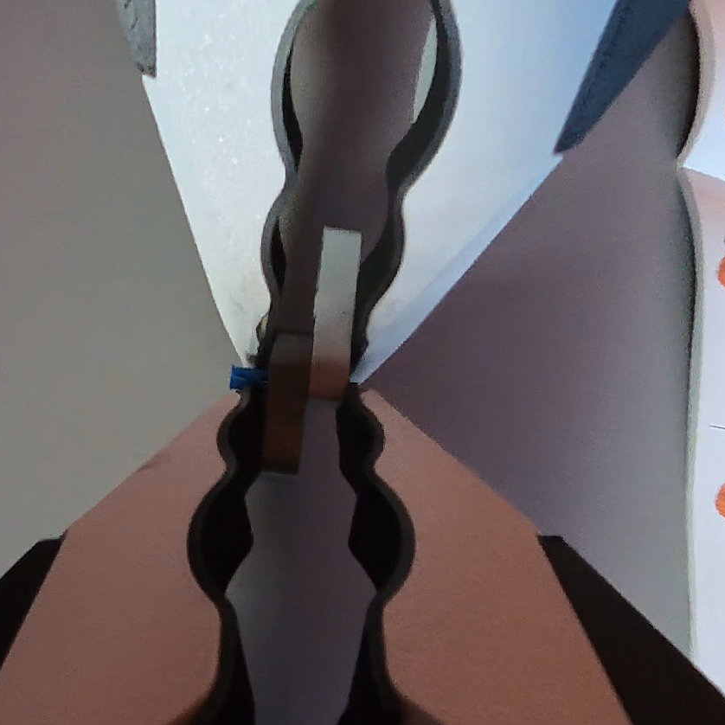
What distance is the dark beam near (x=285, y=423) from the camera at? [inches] 5.3 in
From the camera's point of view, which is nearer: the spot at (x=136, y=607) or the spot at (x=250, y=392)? The spot at (x=136, y=607)
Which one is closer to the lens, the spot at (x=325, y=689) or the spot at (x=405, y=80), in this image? The spot at (x=325, y=689)
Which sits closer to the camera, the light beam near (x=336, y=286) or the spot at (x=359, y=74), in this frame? The light beam near (x=336, y=286)
